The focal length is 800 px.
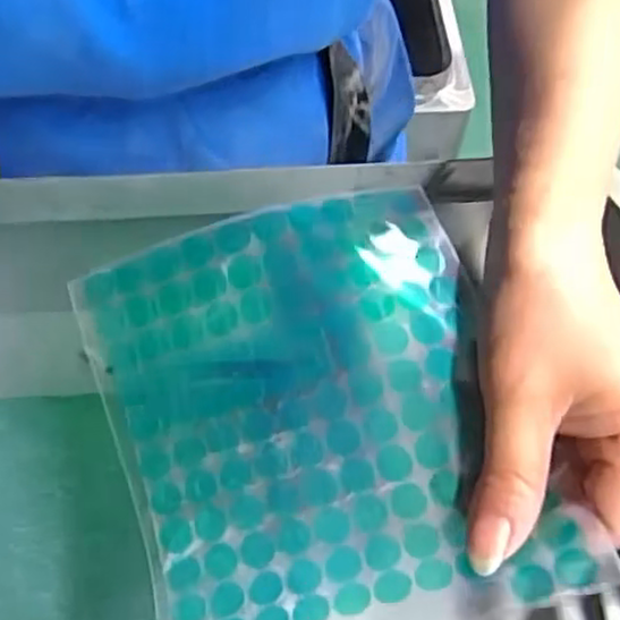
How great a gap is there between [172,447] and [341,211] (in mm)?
102

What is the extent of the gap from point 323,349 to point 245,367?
0.090ft

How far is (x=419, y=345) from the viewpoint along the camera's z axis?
0.268m

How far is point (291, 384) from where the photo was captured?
27.0 cm

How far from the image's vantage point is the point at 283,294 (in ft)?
0.897

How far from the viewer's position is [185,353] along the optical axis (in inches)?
10.91

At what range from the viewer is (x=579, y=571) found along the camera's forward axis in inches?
9.05

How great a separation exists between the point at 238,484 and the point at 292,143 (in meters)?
0.192

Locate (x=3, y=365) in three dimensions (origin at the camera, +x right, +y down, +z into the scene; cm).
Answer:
(-16.2, 2.9, 42.1)

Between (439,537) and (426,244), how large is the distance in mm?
101

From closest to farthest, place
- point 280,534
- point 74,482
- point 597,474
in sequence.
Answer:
1. point 597,474
2. point 280,534
3. point 74,482

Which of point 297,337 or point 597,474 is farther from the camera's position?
point 297,337

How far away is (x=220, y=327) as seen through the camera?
0.276 m

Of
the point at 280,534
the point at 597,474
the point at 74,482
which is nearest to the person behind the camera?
the point at 597,474

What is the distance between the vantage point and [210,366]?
0.275 m

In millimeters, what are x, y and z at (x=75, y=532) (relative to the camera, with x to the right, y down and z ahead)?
(-111, 104, 374)

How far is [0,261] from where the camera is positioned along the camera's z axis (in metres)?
0.433

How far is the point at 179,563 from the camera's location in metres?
0.267

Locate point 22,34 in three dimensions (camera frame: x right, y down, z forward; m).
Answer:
(-0.084, -0.081, 0.233)

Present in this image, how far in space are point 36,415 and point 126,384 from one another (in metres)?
0.150

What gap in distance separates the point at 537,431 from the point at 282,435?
82 millimetres

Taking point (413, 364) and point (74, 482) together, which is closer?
point (413, 364)
